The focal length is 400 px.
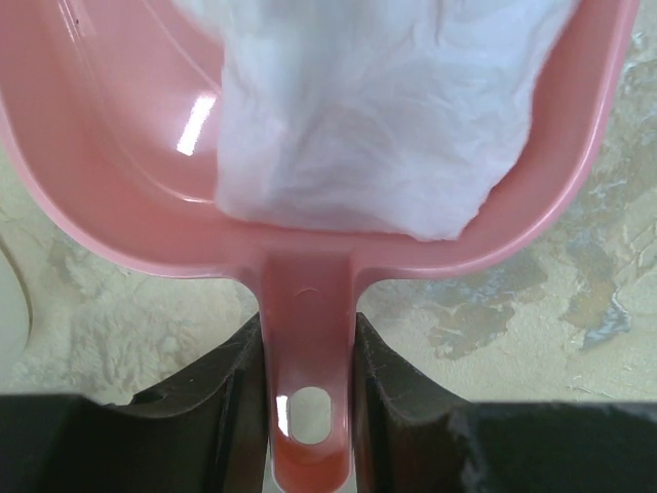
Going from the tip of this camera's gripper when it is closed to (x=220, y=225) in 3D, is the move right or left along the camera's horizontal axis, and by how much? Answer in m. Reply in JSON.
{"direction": "left", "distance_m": 0.029}

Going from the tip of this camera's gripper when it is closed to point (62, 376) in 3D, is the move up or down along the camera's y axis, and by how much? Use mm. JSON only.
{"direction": "down", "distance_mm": 45}

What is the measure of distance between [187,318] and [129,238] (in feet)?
0.260

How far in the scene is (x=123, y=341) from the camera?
0.635 feet

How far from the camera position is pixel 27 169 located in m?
0.091

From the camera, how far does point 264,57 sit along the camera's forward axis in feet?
0.340

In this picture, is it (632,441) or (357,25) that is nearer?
(632,441)

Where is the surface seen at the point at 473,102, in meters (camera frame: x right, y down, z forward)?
(0.037, -0.039, 0.105)

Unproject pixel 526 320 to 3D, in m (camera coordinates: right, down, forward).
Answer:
(0.075, 0.028, 0.156)

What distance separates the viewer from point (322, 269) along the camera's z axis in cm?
11.2

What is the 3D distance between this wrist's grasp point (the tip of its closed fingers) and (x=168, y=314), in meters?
0.073

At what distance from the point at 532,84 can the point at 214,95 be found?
0.288ft

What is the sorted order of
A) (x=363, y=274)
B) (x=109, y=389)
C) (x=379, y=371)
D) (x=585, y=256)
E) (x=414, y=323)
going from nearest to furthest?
1. (x=379, y=371)
2. (x=363, y=274)
3. (x=585, y=256)
4. (x=414, y=323)
5. (x=109, y=389)

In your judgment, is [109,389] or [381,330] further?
[109,389]

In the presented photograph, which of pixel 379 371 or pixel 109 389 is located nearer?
pixel 379 371

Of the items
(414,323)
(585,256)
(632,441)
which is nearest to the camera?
(632,441)

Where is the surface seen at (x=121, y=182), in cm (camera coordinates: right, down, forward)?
(-6.6, -2.1, 12.4)

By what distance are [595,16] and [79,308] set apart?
8.61 inches

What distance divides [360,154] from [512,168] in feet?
0.145

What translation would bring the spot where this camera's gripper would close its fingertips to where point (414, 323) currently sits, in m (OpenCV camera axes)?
(0.040, 0.005, 0.015)

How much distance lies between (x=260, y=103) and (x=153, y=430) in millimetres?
90

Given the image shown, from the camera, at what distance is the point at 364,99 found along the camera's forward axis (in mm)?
108

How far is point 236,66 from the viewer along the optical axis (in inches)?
4.22

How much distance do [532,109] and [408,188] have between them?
4.0 centimetres

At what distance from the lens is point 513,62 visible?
101 mm

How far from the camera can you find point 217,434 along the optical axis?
6.2 centimetres

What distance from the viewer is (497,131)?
0.358ft
